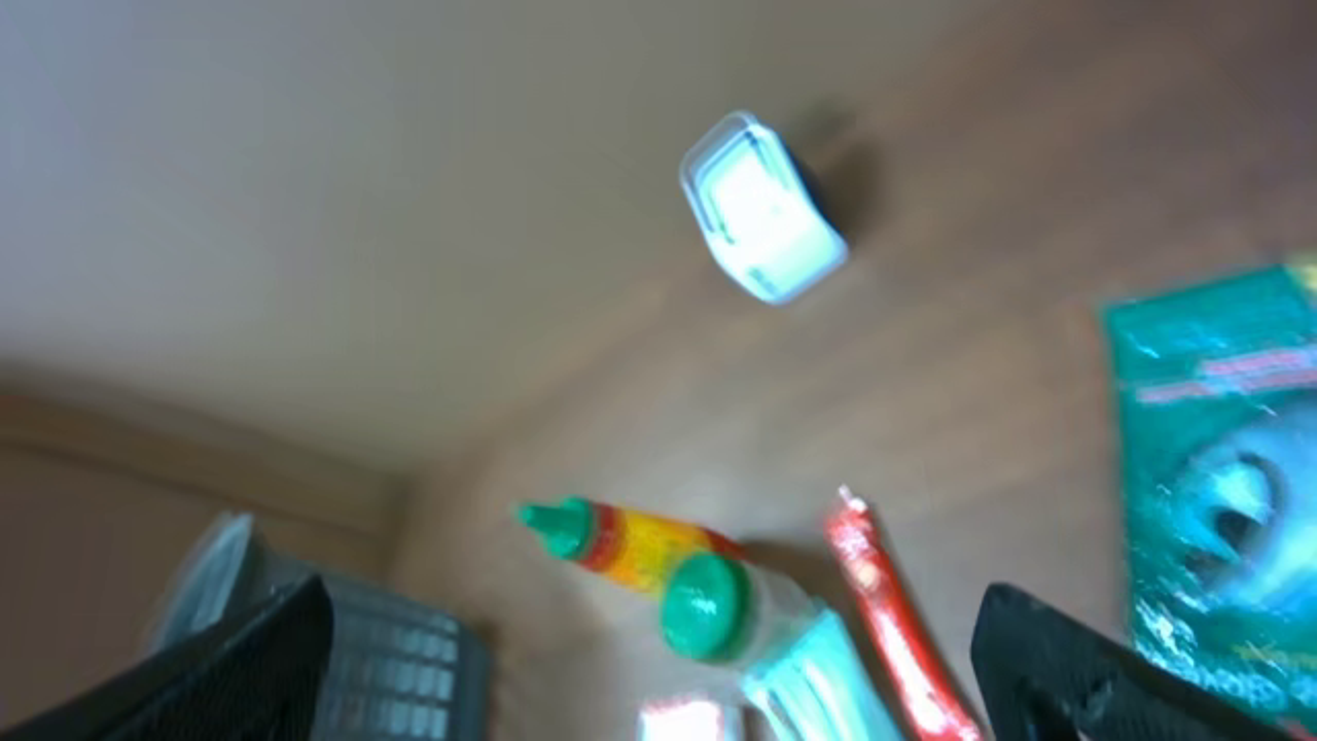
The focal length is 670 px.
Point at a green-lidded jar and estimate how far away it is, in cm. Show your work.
Location: (737, 610)
Endpoints: (666, 593), (797, 637)
Apparent span = sqrt((797 - 666)^2 + (637 - 593)^2) = 138 px
True span ≈ 8.5 cm
Distance = focal length * true span / apparent span = 670 * 8.5 / 138 = 41.3 cm
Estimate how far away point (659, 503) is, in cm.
61.1
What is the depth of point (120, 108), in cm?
60.2
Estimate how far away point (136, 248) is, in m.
0.735
